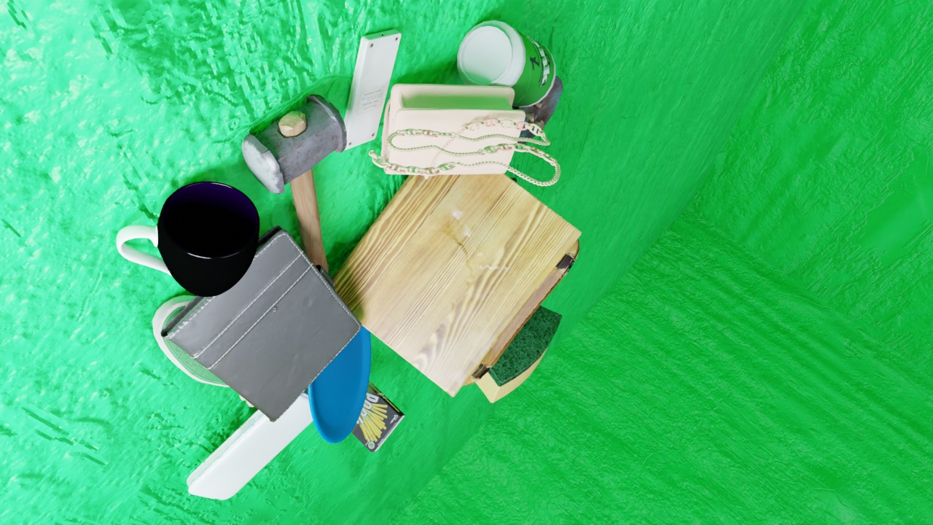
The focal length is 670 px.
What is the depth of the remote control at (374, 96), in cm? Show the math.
Opposite edges: (382, 32), (357, 145)
Physical span parallel to the image plane ≈ 12.5 cm
Span in pixels = √((382 - 357)² + (145 - 32)²) = 116 px
Depth = focal length · physical span / span in pixels = 670 · 12.5 / 116 = 72.2 cm
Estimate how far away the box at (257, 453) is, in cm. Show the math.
Opposite edges: (198, 496), (306, 394)
Physical span parallel to the image plane ≈ 22.3 cm
Span in pixels = √((306 - 198)² + (496 - 394)²) = 149 px
Depth = focal length · physical span / span in pixels = 670 · 22.3 / 149 = 100.3 cm
